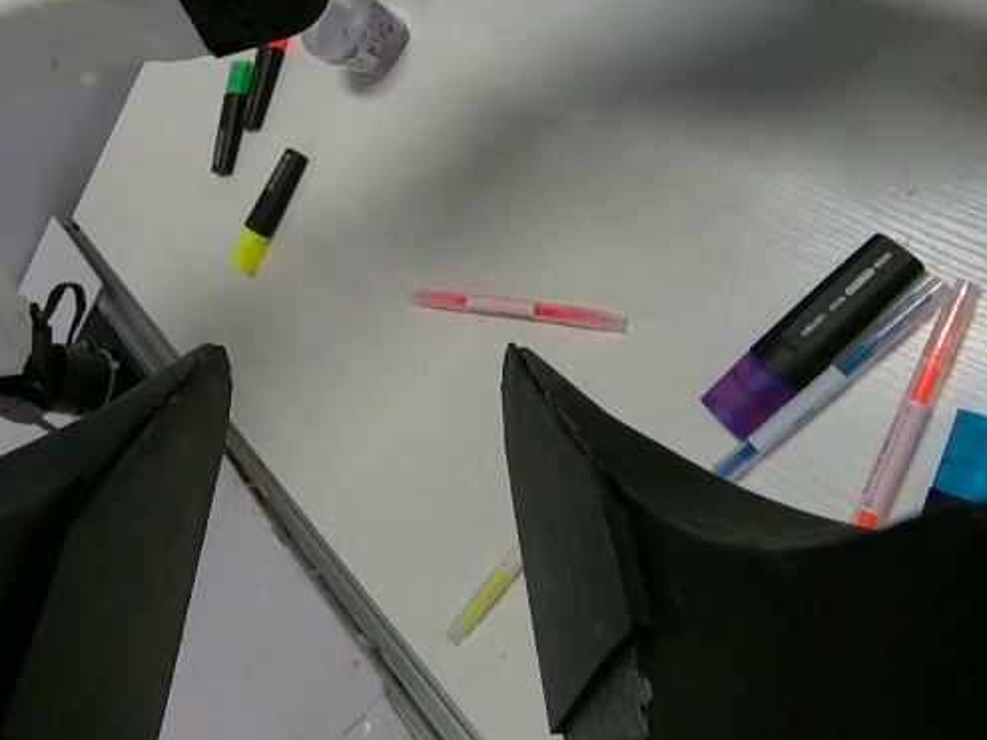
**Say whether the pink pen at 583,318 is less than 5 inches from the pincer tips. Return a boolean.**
False

